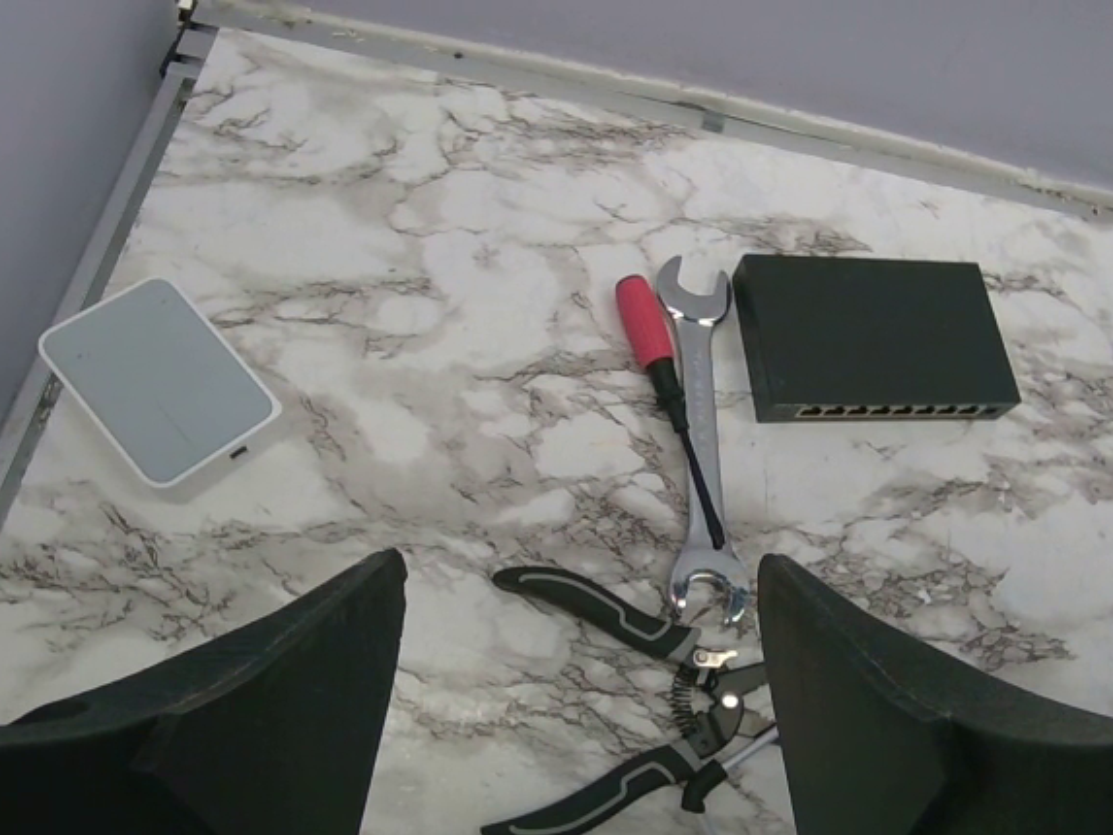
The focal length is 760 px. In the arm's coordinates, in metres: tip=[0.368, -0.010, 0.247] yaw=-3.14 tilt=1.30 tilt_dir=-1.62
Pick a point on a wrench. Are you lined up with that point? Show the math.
Wrench: at (696, 311)
Going straight down, the gripper lands at: (508, 714)
Offset right in the image ≈ 0.096 m
Offset up in the image ≈ 0.230 m
Image right, in the arm's axes = (cos(yaw), sin(yaw)) = (cos(-3.14), sin(-3.14)) = (-1.000, -0.002)
Image up, in the arm's axes = (-sin(yaw), cos(yaw)) = (0.002, -1.000)
Move = offset right * image right + offset up * image up = 0.096 * (-1.000, -0.002) + 0.230 * (0.002, -1.000) = (-0.096, -0.230) m
Goal = tip + move = (0.368, -0.010) + (-0.096, -0.230) = (0.272, -0.240) m
Distance to move = sqrt((-0.096)^2 + (-0.230)^2) = 0.249 m
Lined up (within 0.02 m)? 0.249 >= 0.02, so no
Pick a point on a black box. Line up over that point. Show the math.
Black box: at (851, 338)
Going straight down, the gripper lands at: (508, 714)
Offset right in the image ≈ 0.184 m
Offset up in the image ≈ 0.210 m
Image right, in the arm's axes = (cos(yaw), sin(yaw)) = (cos(-3.14), sin(-3.14)) = (-1.000, -0.002)
Image up, in the arm's axes = (-sin(yaw), cos(yaw)) = (0.002, -1.000)
Move = offset right * image right + offset up * image up = 0.184 * (-1.000, -0.002) + 0.210 * (0.002, -1.000) = (-0.184, -0.210) m
Goal = tip + move = (0.368, -0.010) + (-0.184, -0.210) = (0.184, -0.220) m
Distance to move = sqrt((-0.184)^2 + (-0.210)^2) = 0.279 m
Lined up before the move (within 0.02 m)? 0.279 >= 0.02, so no
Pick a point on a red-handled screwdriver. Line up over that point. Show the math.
Red-handled screwdriver: at (640, 309)
Going straight down, the gripper lands at: (508, 714)
Offset right in the image ≈ 0.060 m
Offset up in the image ≈ 0.221 m
Image right, in the arm's axes = (cos(yaw), sin(yaw)) = (cos(-3.14), sin(-3.14)) = (-1.000, -0.002)
Image up, in the arm's axes = (-sin(yaw), cos(yaw)) = (0.002, -1.000)
Move = offset right * image right + offset up * image up = 0.060 * (-1.000, -0.002) + 0.221 * (0.002, -1.000) = (-0.060, -0.221) m
Goal = tip + move = (0.368, -0.010) + (-0.060, -0.221) = (0.308, -0.231) m
Distance to move = sqrt((-0.060)^2 + (-0.221)^2) = 0.229 m
Lined up before the move (within 0.02 m)? 0.229 >= 0.02, so no
